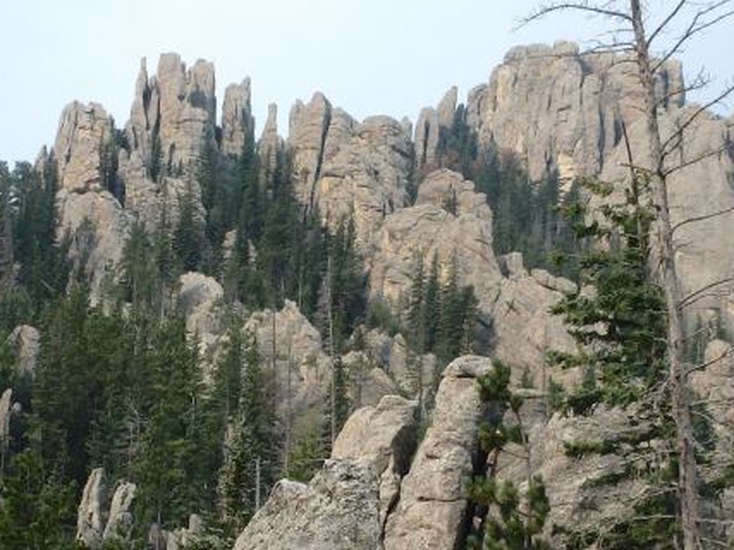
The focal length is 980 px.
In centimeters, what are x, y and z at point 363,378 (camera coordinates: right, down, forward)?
(-39, 817, 7668)

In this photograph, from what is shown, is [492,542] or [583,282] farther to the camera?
[583,282]

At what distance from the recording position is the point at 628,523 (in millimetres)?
20352

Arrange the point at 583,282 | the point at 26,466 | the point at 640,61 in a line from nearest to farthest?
1. the point at 640,61
2. the point at 26,466
3. the point at 583,282

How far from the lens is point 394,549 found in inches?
1191

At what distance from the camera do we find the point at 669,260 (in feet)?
46.5

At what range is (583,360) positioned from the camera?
2070 centimetres

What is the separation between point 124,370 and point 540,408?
2677 cm

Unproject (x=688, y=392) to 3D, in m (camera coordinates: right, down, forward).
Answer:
(4.49, 1.76, 14.91)

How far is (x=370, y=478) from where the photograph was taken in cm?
907

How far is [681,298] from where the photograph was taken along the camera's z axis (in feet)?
48.7

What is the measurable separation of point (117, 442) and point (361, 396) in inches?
849

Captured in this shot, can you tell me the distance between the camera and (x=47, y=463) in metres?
56.9

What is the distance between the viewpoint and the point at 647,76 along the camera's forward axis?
1431 cm

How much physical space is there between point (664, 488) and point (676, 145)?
4.98 m

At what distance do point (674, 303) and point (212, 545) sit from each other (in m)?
23.5

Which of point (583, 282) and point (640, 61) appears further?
point (583, 282)

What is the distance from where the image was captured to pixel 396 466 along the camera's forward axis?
116ft

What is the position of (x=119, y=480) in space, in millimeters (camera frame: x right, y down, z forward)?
(-14998, 12474, 57489)

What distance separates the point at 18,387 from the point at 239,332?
17269 millimetres

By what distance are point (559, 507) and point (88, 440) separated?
141 feet

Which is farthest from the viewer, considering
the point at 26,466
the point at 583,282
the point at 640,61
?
the point at 583,282
